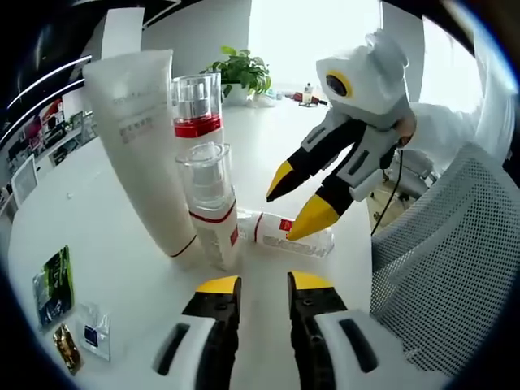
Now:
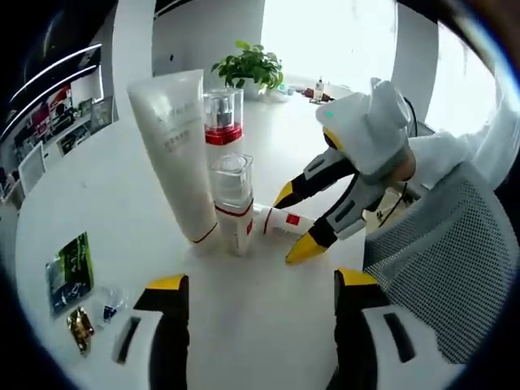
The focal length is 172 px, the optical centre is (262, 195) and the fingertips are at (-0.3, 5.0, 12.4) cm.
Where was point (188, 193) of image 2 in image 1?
[156, 196]
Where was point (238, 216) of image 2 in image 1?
[217, 222]
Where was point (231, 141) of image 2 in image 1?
[208, 133]
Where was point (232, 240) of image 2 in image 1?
[214, 252]
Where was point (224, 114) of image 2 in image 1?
[199, 102]
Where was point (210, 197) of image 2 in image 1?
[183, 203]
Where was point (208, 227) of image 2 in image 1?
[185, 240]
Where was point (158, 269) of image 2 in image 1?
[137, 286]
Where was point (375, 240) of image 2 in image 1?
[383, 240]
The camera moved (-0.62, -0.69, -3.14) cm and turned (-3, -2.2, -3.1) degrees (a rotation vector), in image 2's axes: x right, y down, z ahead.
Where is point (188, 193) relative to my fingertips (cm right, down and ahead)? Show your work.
In image 1: (156, 196)
Lens distortion: too large to triangulate
Depth: about 13.0 cm
Right of the camera: about -6.0 cm
Down from the camera: about -0.1 cm
Offset = (right, down, depth) - fingertips = (-6.0, -0.1, 13.0) - (-0.3, 5.0, 12.4) = (-5.7, -5.1, 0.6) cm
Is that point where the fingertips would close? no
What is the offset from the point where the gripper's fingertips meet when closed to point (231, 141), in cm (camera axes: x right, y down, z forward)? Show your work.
In image 1: (208, 133)
Lens distortion: too large to triangulate
Depth: about 15.3 cm
Right of the camera: about -2.9 cm
Down from the camera: about -5.0 cm
Offset = (right, down, depth) - fingertips = (-2.9, -5.0, 15.3) - (-0.3, 5.0, 12.4) = (-2.6, -10.0, 2.9) cm
Is that point where the fingertips would close? no
